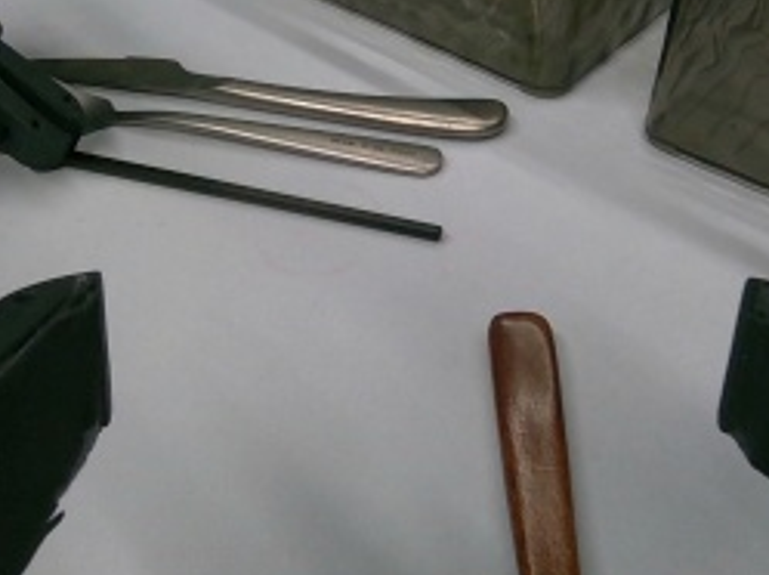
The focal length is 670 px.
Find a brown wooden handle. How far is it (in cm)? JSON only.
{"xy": [526, 369], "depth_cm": 16.0}
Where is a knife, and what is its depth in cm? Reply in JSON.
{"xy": [430, 115], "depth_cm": 22.9}
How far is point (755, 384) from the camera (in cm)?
7.9
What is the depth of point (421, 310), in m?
0.182
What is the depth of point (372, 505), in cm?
14.9
